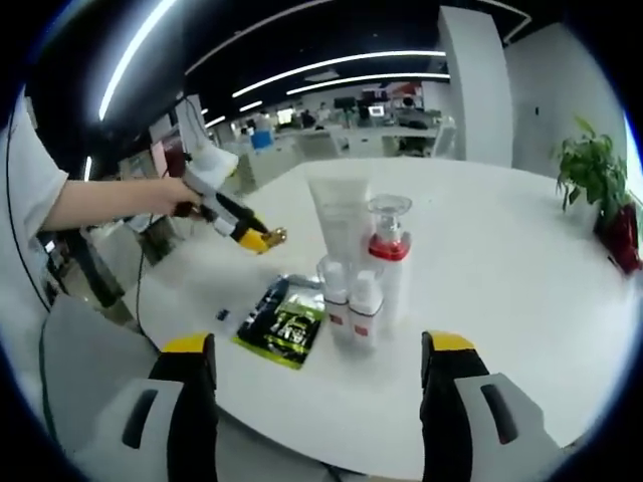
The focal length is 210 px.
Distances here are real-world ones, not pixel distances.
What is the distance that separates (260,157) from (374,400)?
2983 mm

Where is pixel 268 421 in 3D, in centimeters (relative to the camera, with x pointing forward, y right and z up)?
(16.9, -5.5, -19.9)

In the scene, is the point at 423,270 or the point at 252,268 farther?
the point at 252,268

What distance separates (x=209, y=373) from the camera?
0.075 meters

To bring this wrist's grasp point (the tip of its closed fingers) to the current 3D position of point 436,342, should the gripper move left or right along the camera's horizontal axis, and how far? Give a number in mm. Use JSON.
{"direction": "right", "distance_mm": 46}

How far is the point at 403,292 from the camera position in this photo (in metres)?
0.213

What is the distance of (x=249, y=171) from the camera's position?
3122 millimetres

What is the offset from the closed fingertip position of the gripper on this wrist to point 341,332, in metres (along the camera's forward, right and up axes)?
(0.105, 0.015, -0.051)

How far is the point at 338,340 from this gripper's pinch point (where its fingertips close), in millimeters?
145

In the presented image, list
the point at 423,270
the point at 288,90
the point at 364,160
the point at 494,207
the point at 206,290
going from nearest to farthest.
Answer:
the point at 423,270 → the point at 206,290 → the point at 494,207 → the point at 364,160 → the point at 288,90

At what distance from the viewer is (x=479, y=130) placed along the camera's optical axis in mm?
1752

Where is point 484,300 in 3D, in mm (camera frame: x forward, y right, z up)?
(238, 250, -88)

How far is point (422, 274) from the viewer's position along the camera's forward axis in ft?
1.047

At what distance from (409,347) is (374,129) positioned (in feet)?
10.720

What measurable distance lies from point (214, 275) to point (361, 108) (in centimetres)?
472.3

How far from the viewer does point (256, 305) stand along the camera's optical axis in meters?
0.332

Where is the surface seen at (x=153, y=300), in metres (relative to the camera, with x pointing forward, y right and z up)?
(0.378, -0.390, -0.139)

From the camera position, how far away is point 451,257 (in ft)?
1.099

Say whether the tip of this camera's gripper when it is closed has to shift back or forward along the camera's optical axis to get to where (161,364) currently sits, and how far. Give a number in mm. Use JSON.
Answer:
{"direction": "back", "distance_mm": 64}

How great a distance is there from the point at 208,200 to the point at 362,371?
0.317 metres

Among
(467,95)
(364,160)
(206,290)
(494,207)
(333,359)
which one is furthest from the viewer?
(467,95)

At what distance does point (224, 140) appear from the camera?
432.5 cm

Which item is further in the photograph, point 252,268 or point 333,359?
point 252,268

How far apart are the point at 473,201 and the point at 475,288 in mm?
364

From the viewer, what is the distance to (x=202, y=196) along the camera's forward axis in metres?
0.289

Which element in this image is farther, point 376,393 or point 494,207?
point 494,207

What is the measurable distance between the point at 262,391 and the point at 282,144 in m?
2.970
